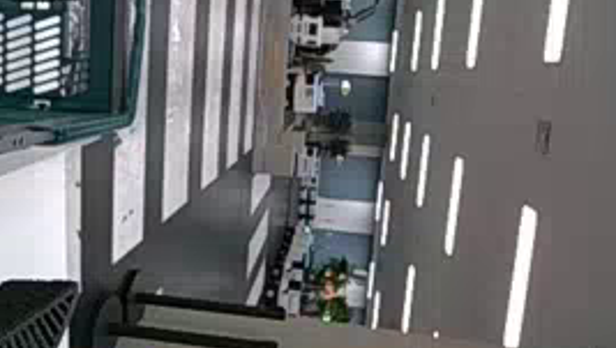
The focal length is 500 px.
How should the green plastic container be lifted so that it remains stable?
Grip its rim and keep it level.

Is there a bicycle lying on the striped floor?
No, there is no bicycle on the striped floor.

How much more distant from the viewpoint is the surface at (x=220, y=167) than the surface at (x=541, y=346)?
100 cm

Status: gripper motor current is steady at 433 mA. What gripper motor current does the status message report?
433 mA

Is the distance from the camera to the surface at (x=575, y=319) greater than the distance to the surface at (x=476, y=1)?
No

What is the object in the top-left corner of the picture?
A dark green plastic crate.

Does the surface at (x=534, y=335) appear closer to the camera than the crate located at (x=123, y=5) in this picture?
No

Depth reading at the surface at (x=38, y=79)?
41 cm

